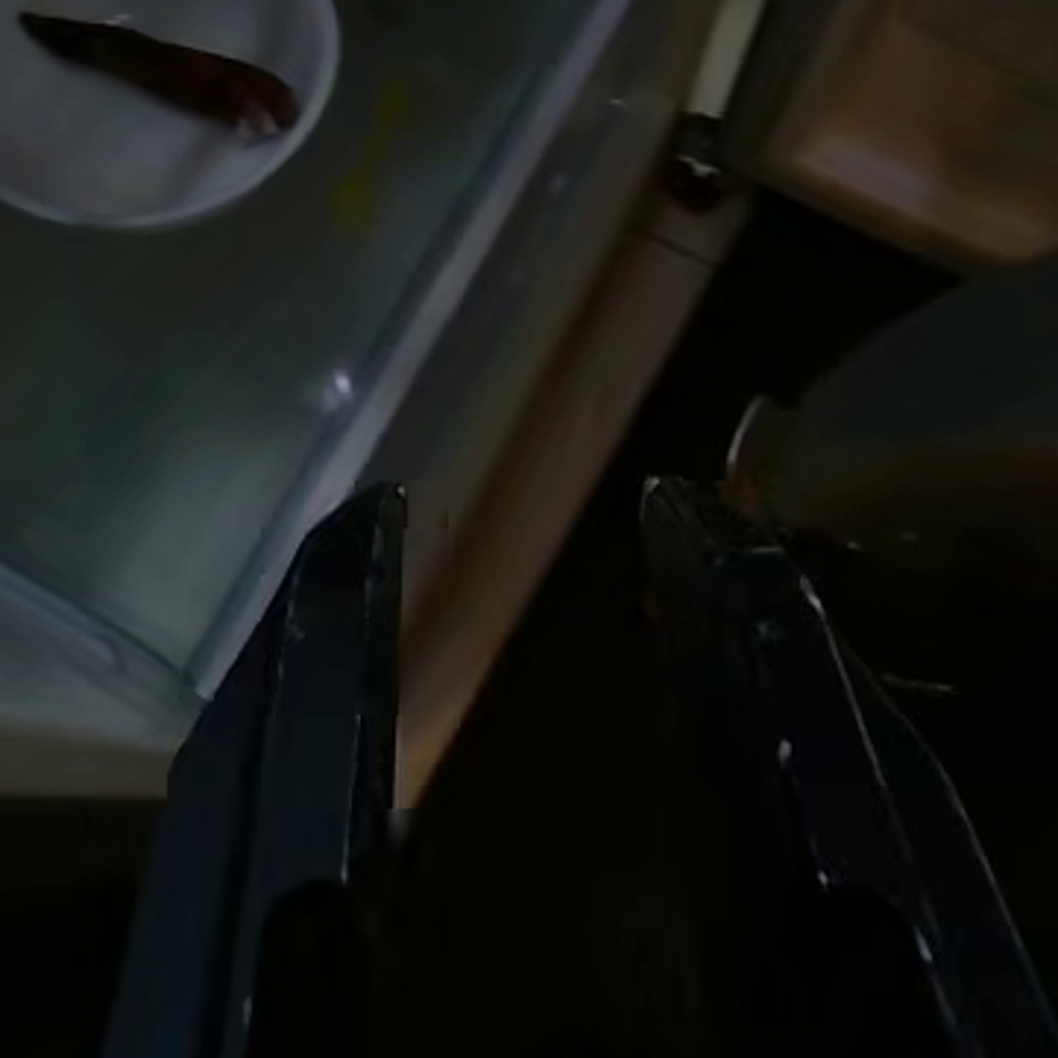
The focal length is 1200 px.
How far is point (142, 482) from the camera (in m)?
0.414
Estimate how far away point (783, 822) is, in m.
0.072
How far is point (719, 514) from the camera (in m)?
0.100
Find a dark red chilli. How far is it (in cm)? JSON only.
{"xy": [130, 57], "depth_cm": 44.0}
